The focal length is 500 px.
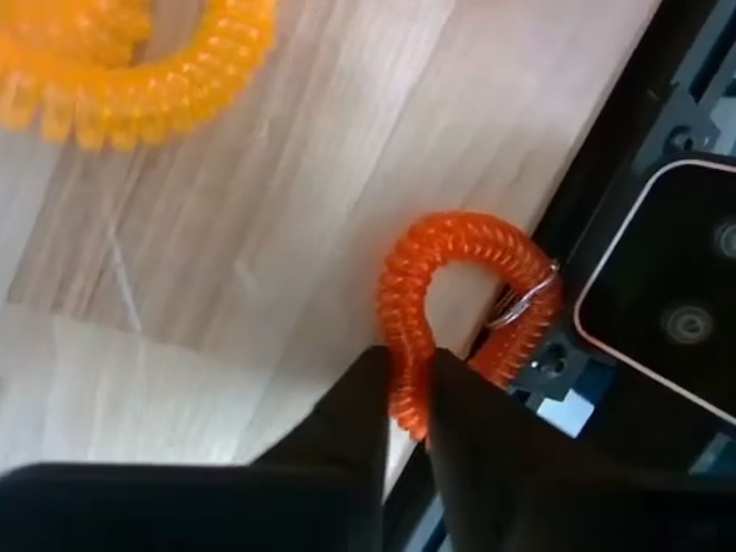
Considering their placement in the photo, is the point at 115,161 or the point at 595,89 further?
the point at 595,89

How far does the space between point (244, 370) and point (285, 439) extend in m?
0.041

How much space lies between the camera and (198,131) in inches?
3.35

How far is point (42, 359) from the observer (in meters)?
0.089

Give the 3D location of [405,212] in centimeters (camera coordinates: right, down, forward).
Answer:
(0.8, -1.3, 10.4)

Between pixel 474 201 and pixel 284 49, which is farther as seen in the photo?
pixel 474 201

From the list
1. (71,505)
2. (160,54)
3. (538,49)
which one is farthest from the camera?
(538,49)

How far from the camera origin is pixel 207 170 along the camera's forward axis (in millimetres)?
88

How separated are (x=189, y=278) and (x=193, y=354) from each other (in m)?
0.016

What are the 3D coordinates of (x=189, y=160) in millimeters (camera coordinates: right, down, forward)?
(-31, -20, 86)

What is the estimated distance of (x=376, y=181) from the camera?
10.0 cm

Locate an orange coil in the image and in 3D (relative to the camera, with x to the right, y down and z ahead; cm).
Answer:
(448, 313), at (1.8, 0.9, 11.3)

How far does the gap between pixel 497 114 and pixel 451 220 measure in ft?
0.078

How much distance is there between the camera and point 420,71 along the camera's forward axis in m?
0.095

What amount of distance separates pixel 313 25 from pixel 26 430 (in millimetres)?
92

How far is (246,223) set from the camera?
3.67 inches

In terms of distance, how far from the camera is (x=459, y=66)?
97mm

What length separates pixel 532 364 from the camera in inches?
4.49
